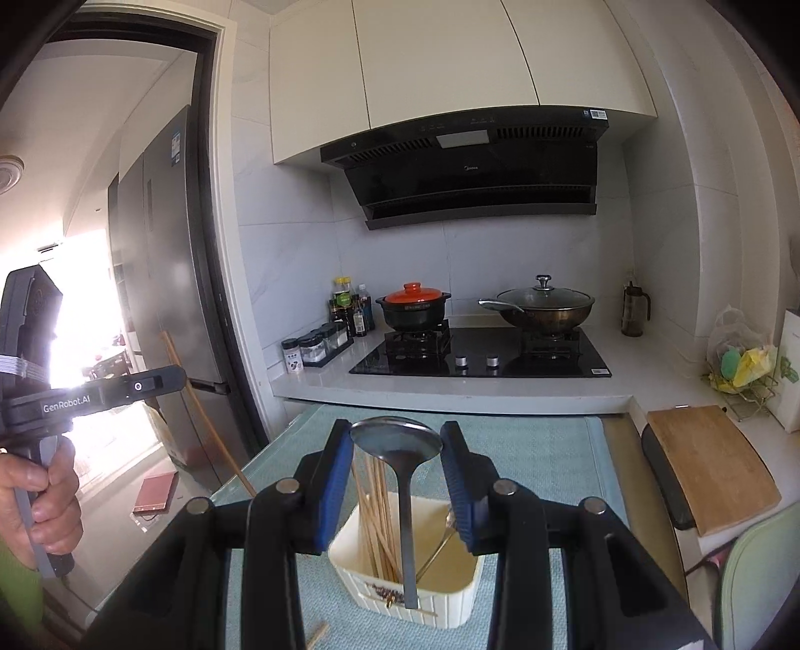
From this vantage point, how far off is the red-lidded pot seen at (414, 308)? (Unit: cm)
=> 94 cm.
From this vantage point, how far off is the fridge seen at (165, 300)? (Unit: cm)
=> 97 cm.
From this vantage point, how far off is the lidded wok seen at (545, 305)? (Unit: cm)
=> 75 cm.
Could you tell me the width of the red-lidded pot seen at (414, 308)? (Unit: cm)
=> 21 cm.
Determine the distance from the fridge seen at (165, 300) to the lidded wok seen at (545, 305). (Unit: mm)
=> 1342 mm.
